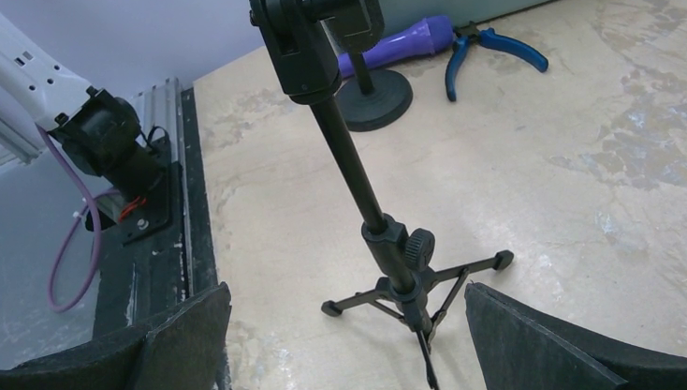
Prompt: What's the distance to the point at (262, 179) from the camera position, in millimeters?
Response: About 526 mm from the camera.

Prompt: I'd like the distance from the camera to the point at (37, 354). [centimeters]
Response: The point at (37, 354) sits about 46 cm away.

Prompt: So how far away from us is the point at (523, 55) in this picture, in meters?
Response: Its depth is about 0.50 m.

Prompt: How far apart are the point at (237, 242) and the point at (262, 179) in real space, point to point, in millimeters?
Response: About 94 mm.

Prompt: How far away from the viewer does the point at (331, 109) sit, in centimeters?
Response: About 15 cm.

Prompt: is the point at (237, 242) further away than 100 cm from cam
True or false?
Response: False

